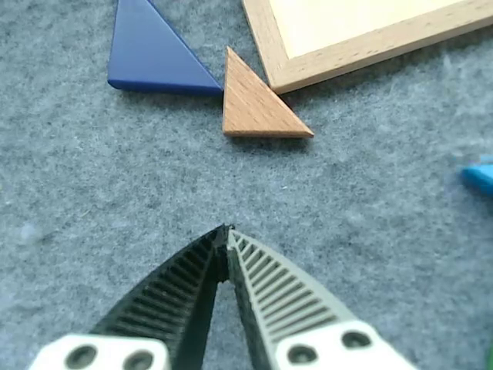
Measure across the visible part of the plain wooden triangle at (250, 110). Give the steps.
Real size ≈ 2.3 cm
Edges: (226, 134), (271, 90)
Size in the image = sqrt((271 - 226)^2 + (134 - 90)^2) = 63 px
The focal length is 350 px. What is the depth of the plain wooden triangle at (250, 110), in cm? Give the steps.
Depth = focal length * real size / size in the image = 350 * 2.3 / 63 = 12.8 cm
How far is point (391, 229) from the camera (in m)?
0.128
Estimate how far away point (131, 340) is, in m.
0.074
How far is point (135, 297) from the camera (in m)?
0.092
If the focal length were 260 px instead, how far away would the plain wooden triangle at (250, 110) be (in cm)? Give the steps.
Depth = focal length * real size / size in the image = 260 * 2.3 / 63 = 9.5 cm
